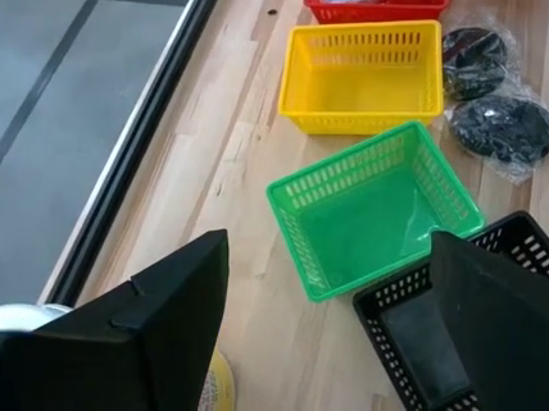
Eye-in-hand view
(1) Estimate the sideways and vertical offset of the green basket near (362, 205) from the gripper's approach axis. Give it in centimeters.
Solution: 5.6 centimeters to the right and 10.1 centimeters down
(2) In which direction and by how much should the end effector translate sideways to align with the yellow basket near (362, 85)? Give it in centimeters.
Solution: 6.5 centimeters to the right
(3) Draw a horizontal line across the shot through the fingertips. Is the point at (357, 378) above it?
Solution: no
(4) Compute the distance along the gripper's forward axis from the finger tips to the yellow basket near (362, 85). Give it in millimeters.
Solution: ~374 millimeters
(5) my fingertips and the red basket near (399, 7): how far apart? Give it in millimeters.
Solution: ~391 millimeters
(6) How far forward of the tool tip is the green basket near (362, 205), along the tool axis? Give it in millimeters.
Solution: ~278 millimeters
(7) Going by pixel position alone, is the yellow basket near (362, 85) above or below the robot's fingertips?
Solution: above
